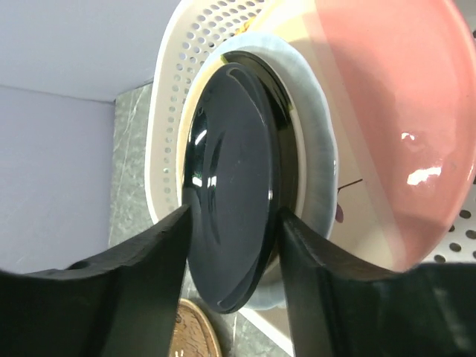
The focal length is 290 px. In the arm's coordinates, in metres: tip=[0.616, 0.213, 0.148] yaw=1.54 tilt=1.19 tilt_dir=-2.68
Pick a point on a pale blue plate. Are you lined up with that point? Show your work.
Pale blue plate: pixel (315, 172)
Going straight down, the gripper lands at: (236, 212)
Error right in the image ≈ 0.034 m
Error up in the image ≈ 0.020 m
Image right, in the arm's axes = (cos(yaw), sin(yaw)) = (cos(1.54), sin(1.54)) = (0.031, 1.000)
Image up, in the arm's axes = (-sin(yaw), cos(yaw)) = (-1.000, 0.031)
Move = error right × image right + error up × image up = 0.034 × (0.031, 1.000) + 0.020 × (-1.000, 0.031) = (-0.019, 0.035) m
New position = tip + move = (0.616, 0.213) + (-0.019, 0.035) = (0.597, 0.248) m
Length of the move = √((-0.019)² + 0.035²) = 0.040 m
Lined up (within 0.02 m)? 0.040 ≥ 0.02, so no
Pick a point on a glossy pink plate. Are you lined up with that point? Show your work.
Glossy pink plate: pixel (401, 127)
Going straight down, the gripper lands at: (236, 212)
Error right in the image ≈ 0.061 m
Error up in the image ≈ 0.043 m
Image right, in the arm's axes = (cos(yaw), sin(yaw)) = (cos(1.54), sin(1.54)) = (0.031, 1.000)
Image up, in the arm's axes = (-sin(yaw), cos(yaw)) = (-1.000, 0.031)
Move = error right × image right + error up × image up = 0.061 × (0.031, 1.000) + 0.043 × (-1.000, 0.031) = (-0.041, 0.062) m
New position = tip + move = (0.616, 0.213) + (-0.041, 0.062) = (0.575, 0.275) m
Length of the move = √((-0.041)² + 0.062²) = 0.074 m
Lined up (within 0.02 m)? 0.074 ≥ 0.02, so no
